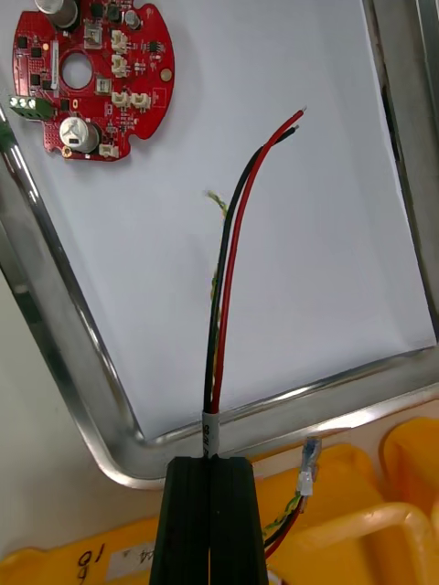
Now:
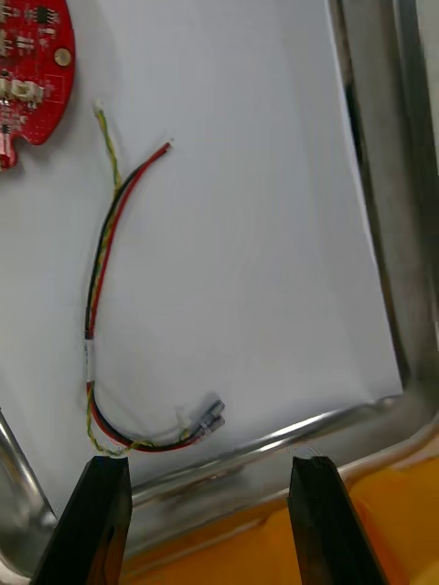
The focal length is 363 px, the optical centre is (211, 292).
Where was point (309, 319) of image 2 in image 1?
[352, 277]
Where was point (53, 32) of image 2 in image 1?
[160, 58]
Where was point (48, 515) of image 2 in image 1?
[139, 433]
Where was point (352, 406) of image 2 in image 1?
[392, 355]
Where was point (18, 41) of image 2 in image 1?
[135, 66]
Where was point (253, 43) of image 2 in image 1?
[305, 54]
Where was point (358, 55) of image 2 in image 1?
[391, 57]
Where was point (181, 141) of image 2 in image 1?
[248, 133]
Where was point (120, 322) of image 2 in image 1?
[199, 277]
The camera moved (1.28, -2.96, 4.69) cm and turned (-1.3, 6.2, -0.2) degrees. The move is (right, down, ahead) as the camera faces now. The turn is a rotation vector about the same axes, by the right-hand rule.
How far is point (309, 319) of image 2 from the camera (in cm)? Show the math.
Same point in image 1: (352, 277)
Lens distortion: small
With the camera's turn undone = (352, 277) rotated by (1.3, -6.2, 0.2) degrees = (309, 270)
Parallax in y = 270 - 319 = -49 px
Pixels from centre = 270 - 292 = -22 px
Depth = (focal length * move down - pixels from centre * move ahead) / parallax = (363 * (-2.96) - (-22) * 4.69) / (-49) = (-1074.48 - (-103.18)) / (-49) = -971.3 / (-49) = 19.8 cm
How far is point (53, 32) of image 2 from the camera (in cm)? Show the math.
Same point in image 1: (160, 58)
Lens distortion: small
With the camera's turn undone = (160, 58) rotated by (1.3, -6.2, 0.2) degrees = (119, 41)
Parallax in x = 119 - 53 = 66 px
Pixels from centre = 119 - 211 = -92 px
Depth = (focal length * move right - pixels from centre * move ahead) / parallax = (363 * 1.28 - (-92) * 4.69) / 66 = (464.64 - (-431.48)) / 66 = 896.12 / 66 = 13.6 cm
